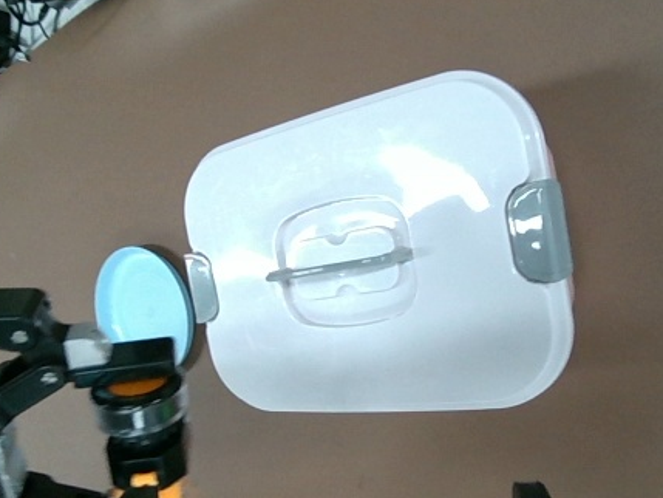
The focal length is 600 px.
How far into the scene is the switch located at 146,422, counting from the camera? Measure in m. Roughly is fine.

0.34 m

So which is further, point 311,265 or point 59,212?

point 59,212

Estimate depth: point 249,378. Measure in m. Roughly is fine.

0.53 m

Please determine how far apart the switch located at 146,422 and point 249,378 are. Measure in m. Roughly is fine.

0.19 m

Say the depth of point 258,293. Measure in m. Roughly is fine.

0.52 m

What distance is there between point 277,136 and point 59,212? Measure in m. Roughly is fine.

0.57 m

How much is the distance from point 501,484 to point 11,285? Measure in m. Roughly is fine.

0.84 m

